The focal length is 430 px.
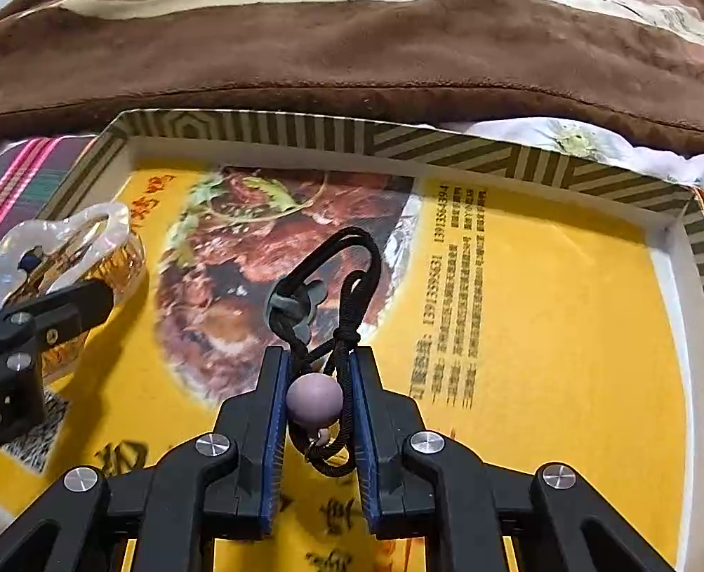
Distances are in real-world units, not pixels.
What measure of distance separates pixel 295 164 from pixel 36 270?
14.3cm

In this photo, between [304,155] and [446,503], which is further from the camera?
[304,155]

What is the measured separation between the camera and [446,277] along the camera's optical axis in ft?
0.61

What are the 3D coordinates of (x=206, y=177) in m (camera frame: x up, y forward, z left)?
(0.060, 0.227, 0.081)

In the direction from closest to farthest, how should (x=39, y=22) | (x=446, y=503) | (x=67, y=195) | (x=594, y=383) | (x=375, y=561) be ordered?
(x=446, y=503), (x=375, y=561), (x=594, y=383), (x=67, y=195), (x=39, y=22)

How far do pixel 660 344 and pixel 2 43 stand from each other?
2.463 feet

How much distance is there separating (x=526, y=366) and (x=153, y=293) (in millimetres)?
165

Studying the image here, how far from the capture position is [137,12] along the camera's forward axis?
0.45 meters

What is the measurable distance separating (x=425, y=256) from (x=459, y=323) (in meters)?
0.04

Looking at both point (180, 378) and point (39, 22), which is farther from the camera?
point (39, 22)

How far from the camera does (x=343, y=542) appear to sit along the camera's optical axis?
12.9 cm

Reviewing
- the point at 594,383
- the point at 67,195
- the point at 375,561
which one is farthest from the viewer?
the point at 67,195

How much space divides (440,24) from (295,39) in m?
0.17

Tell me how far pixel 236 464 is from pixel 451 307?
4.86 inches

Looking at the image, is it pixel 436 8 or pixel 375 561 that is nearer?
pixel 375 561

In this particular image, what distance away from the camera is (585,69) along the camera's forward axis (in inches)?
15.76

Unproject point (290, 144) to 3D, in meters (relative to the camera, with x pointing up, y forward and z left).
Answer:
(0.074, 0.216, 0.032)

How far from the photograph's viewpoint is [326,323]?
0.17 m

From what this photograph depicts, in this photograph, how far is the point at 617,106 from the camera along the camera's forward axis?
0.36 metres

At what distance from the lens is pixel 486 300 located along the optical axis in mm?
179

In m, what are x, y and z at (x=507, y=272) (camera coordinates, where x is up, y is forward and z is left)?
(0.005, 0.186, -0.070)

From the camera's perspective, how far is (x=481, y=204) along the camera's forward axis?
0.21 metres

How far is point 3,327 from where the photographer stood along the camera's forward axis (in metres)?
0.10
